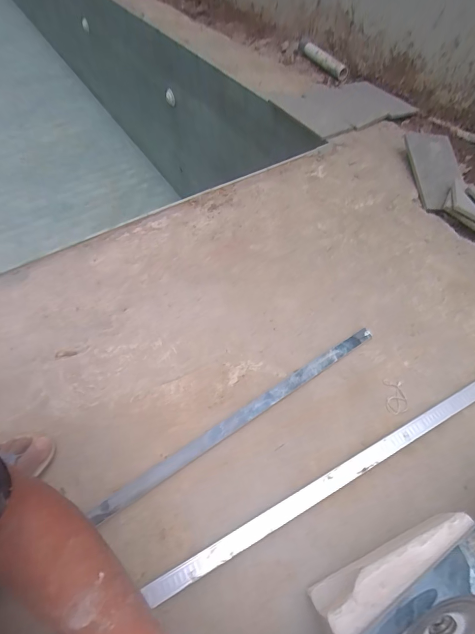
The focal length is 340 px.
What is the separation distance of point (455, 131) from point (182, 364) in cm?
129.8

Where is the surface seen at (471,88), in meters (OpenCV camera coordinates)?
(0.822, -0.802, 1.206)

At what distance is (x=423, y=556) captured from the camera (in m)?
0.432

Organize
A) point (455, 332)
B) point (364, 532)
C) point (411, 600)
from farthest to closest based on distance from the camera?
1. point (455, 332)
2. point (364, 532)
3. point (411, 600)

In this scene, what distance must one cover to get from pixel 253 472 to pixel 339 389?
226 millimetres

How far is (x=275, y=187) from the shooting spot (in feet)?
3.290

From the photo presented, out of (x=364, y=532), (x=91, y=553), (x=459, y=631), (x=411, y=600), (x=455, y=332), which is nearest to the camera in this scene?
(x=91, y=553)

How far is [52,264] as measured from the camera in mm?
827

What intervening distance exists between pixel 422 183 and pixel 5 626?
1290 mm

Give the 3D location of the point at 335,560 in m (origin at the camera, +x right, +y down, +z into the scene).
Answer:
(0.146, 0.363, 0.513)

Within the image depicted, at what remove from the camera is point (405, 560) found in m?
0.430

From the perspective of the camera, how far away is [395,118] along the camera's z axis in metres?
1.236

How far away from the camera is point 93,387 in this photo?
0.660 metres

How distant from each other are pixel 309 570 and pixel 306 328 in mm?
420

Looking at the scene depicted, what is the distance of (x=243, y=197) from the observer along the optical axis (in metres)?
0.983

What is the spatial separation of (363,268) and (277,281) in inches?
8.70

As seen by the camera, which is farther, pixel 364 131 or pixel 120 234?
pixel 364 131

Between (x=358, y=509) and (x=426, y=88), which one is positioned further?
(x=426, y=88)

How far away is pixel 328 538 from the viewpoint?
1.729 ft

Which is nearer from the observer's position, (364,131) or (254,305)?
(254,305)

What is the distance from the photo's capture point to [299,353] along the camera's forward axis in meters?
0.706

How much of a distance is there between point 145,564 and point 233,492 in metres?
0.161

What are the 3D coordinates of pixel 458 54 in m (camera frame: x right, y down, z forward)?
(0.770, -0.912, 1.197)
